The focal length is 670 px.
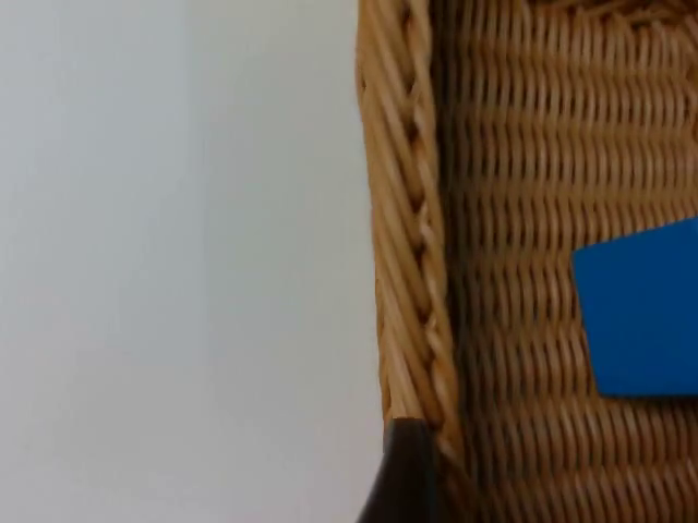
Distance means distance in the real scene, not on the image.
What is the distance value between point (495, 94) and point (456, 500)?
0.492 feet

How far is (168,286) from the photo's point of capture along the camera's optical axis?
199 millimetres

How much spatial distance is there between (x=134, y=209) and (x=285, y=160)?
0.166 feet

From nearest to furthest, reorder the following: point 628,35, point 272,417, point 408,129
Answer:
point 408,129, point 272,417, point 628,35

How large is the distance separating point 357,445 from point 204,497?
5.0 centimetres

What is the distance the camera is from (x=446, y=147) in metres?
0.231

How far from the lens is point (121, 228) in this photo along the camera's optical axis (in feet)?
0.644

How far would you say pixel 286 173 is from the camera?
0.720ft

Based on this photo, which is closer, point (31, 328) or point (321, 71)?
point (31, 328)

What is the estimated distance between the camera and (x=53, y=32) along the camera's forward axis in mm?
195

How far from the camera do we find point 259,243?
21.2cm

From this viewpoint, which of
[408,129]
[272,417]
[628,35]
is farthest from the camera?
[628,35]

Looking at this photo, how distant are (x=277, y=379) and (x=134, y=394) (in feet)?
0.139

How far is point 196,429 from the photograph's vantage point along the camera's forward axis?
0.197 m

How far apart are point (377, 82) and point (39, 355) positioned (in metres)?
0.116

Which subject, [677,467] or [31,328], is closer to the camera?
[31,328]

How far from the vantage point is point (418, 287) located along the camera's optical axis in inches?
6.27

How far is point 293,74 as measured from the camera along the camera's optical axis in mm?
225

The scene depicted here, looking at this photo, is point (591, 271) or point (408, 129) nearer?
point (408, 129)

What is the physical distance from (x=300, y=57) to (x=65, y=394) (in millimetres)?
130

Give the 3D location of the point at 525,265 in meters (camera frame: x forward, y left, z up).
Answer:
(0.235, -0.060, 0.003)

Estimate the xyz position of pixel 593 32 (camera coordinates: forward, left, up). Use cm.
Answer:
(26.5, -9.5, 9.5)

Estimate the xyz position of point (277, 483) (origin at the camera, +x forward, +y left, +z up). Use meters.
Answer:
(0.204, 0.023, -0.064)
